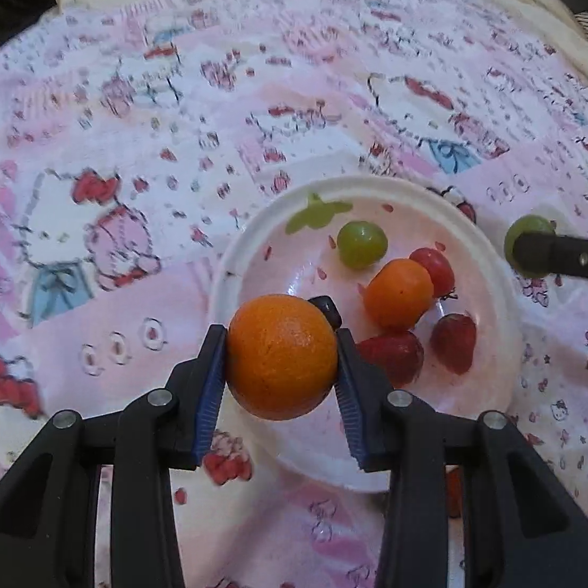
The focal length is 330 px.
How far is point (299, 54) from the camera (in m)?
0.32
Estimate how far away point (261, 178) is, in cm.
22.1
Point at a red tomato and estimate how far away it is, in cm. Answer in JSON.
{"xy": [439, 270], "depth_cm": 18.9}
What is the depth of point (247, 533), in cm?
12.1
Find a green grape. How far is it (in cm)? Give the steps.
Location: (362, 242)
Opposite edges: (337, 245), (387, 245)
Apparent size = 387 − 337 = 50 px
True size ≈ 3.2 cm
Depth = focal length × true size ÷ apparent size = 330 × 3.2 ÷ 50 = 21.1 cm
